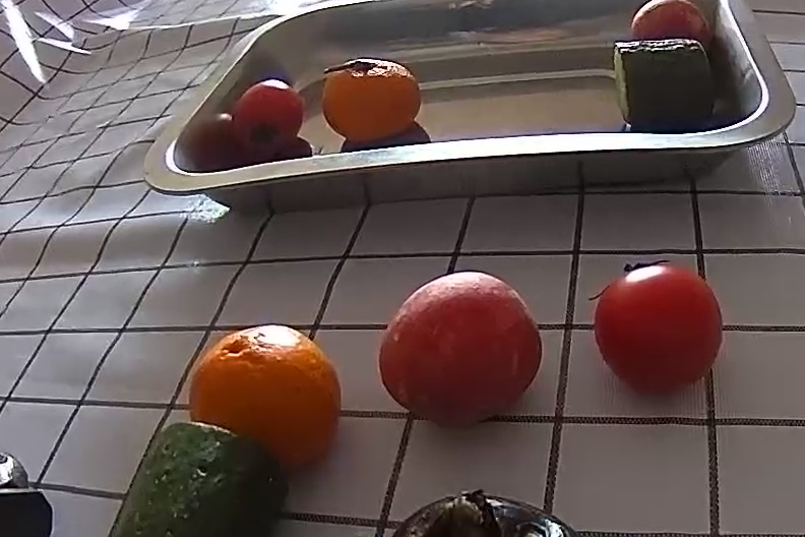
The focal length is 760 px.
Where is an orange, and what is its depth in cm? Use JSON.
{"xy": [266, 392], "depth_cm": 18.1}
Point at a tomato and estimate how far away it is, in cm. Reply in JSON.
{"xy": [658, 327], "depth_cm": 18.7}
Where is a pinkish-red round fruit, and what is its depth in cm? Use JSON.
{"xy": [459, 348], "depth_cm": 18.3}
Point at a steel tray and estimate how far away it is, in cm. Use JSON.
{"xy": [473, 168], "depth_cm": 25.9}
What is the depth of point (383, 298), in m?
0.244
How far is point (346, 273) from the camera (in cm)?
25.7
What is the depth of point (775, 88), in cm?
24.6
